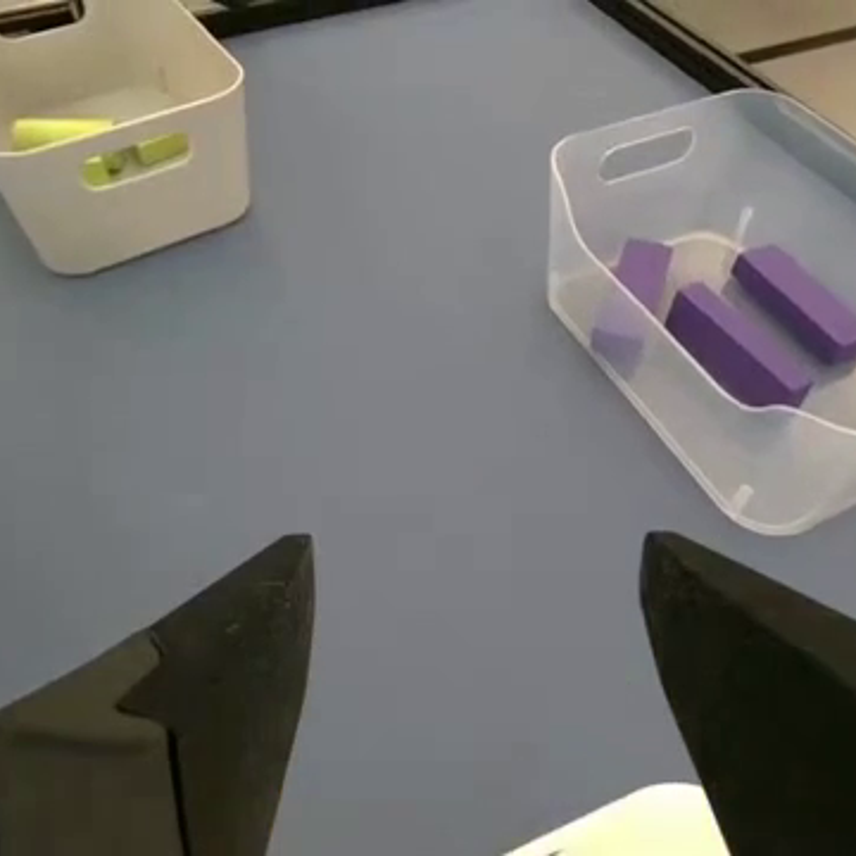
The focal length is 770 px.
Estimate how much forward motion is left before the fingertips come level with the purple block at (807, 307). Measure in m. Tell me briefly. Around 0.275 m to go.
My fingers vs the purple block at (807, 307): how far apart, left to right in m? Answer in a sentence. I'd say 0.187 m to the right.
